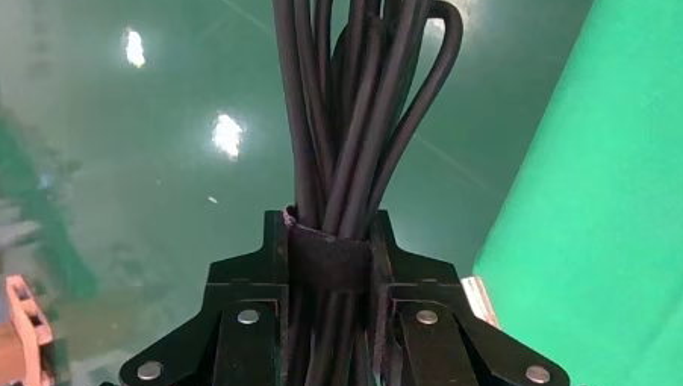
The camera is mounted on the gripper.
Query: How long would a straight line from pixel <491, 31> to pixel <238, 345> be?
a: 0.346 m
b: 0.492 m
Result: a
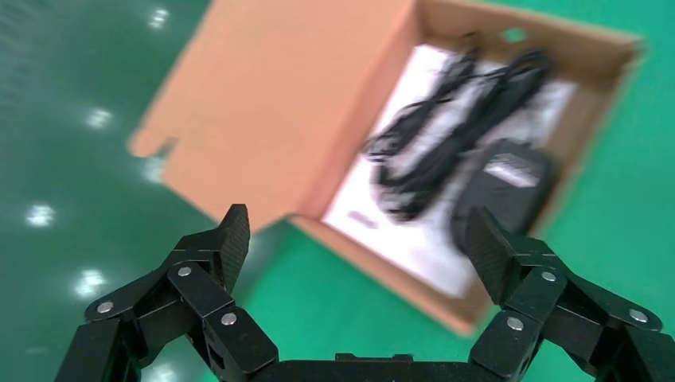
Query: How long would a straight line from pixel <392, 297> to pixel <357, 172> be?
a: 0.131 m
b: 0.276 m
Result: a
